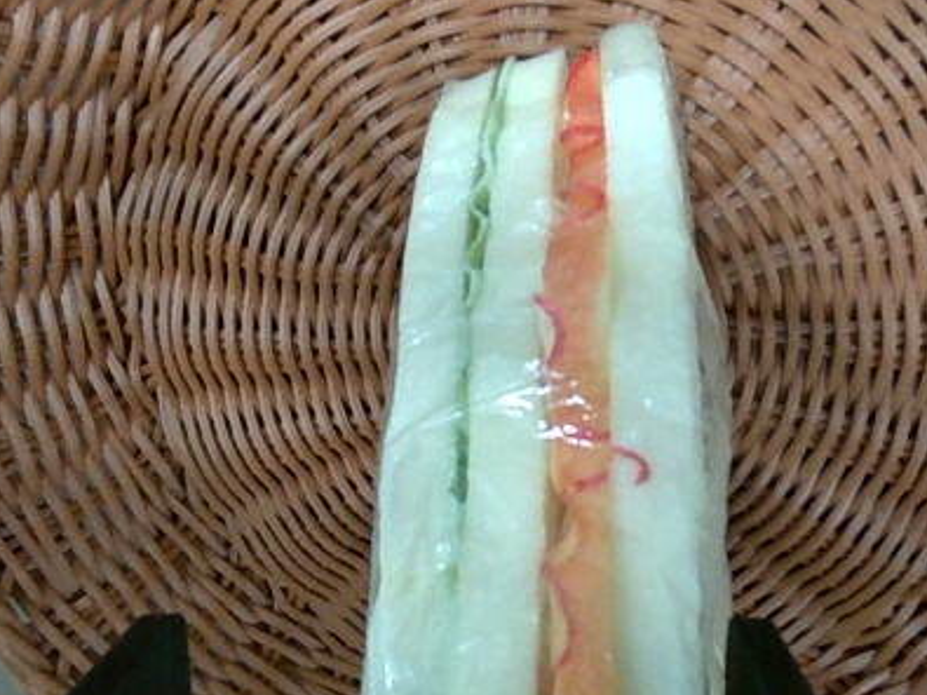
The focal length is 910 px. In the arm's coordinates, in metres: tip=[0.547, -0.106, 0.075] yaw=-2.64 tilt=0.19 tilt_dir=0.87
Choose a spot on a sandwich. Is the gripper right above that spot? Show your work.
Sandwich: pixel (552, 517)
Spot straight below the gripper: (464, 630)
Gap right in the image ≈ 0.020 m
Gap up in the image ≈ 0.034 m
Image right, in the arm's axes = (cos(yaw), sin(yaw)) = (cos(-2.64), sin(-2.64)) = (-0.877, -0.481)
Image up, in the arm's axes = (-sin(yaw), cos(yaw)) = (0.481, -0.877)
Move = gap right × image right + gap up × image up = 0.020 × (-0.877, -0.481) + 0.034 × (0.481, -0.877) = (-0.001, -0.039) m
Goal = tip + move = (0.547, -0.106) + (-0.001, -0.039) = (0.546, -0.145) m
Distance to move = √((-0.001)² + (-0.039)²) = 0.039 m
Lined up (within 0.02 m)? 0.039 ≥ 0.02, so no
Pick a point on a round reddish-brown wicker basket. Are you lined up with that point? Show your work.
Round reddish-brown wicker basket: pixel (127, 231)
Spot straight below the gripper: (464, 630)
Gap right in the image ≈ -0.100 m
Gap up in the image ≈ 0.064 m
Image right, in the arm's axes = (cos(yaw), sin(yaw)) = (cos(-2.64), sin(-2.64)) = (-0.877, -0.481)
Image up, in the arm's axes = (-sin(yaw), cos(yaw)) = (0.481, -0.877)
Move = gap right × image right + gap up × image up = -0.100 × (-0.877, -0.481) + 0.064 × (0.481, -0.877) = (0.118, -0.008) m
Goal = tip + move = (0.547, -0.106) + (0.118, -0.008) = (0.665, -0.114) m
Distance to move = √(0.118² + (-0.008)²) = 0.118 m
Lined up (within 0.02 m)? 0.118 ≥ 0.02, so no
